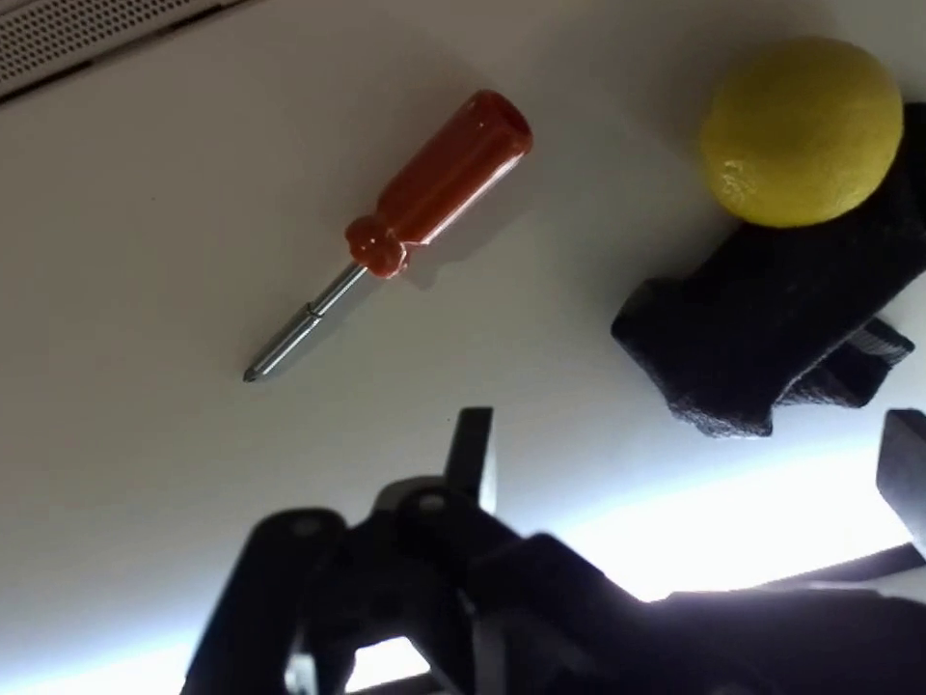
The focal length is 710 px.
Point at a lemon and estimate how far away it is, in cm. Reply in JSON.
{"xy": [803, 132], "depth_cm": 24.1}
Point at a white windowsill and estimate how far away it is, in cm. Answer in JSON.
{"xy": [181, 242], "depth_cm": 30.0}
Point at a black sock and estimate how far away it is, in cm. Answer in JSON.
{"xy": [772, 299], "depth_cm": 30.7}
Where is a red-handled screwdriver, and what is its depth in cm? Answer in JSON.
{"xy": [451, 174], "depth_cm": 26.5}
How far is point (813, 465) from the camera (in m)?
0.43
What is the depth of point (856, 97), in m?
0.24
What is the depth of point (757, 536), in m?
0.47
